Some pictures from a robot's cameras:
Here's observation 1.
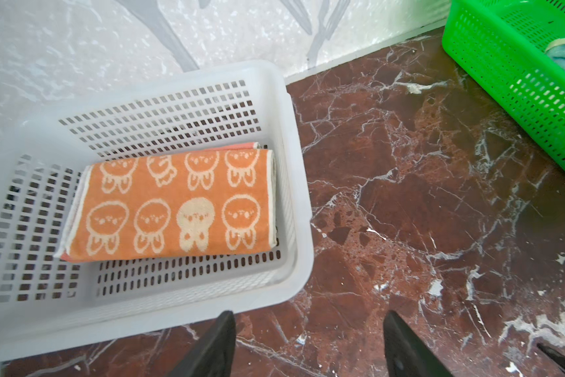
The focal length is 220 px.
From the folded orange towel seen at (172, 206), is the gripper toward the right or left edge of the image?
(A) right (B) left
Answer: A
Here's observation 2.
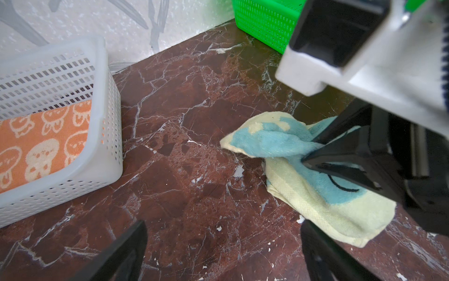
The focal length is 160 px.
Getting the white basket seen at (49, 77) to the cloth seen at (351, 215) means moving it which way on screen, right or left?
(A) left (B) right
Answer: B
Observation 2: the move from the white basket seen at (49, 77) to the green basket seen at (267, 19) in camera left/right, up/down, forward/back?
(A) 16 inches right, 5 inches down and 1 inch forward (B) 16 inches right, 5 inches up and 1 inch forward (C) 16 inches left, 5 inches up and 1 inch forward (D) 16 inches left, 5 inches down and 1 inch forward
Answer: B
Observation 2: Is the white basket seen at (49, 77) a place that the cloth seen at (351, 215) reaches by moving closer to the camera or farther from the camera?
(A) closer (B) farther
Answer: B
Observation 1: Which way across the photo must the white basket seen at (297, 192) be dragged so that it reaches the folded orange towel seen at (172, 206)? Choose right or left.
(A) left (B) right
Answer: A
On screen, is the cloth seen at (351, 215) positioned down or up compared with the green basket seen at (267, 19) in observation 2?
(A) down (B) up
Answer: A
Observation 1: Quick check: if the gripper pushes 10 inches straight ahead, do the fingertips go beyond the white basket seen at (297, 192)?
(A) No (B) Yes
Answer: B
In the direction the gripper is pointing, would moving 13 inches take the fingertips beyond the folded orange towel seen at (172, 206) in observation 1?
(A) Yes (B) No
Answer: A
